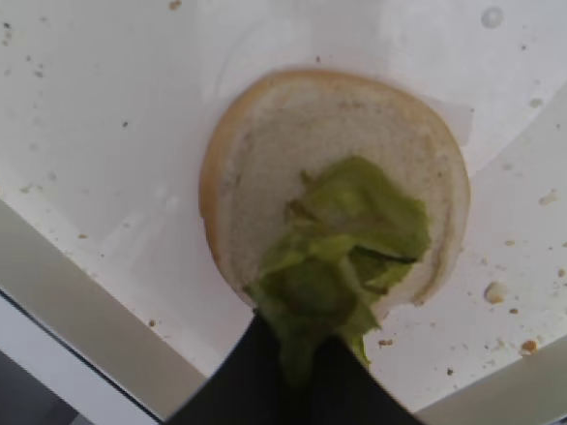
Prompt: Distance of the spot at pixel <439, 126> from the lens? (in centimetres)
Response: 14.5 cm

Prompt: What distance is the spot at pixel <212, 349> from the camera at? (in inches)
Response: 8.1 in

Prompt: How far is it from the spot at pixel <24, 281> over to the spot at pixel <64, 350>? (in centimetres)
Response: 5.6 cm

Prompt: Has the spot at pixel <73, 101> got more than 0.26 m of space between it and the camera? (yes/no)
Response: no

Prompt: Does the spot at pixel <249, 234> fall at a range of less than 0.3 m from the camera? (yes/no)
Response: yes

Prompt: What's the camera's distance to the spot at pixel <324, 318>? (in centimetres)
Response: 9.9 cm

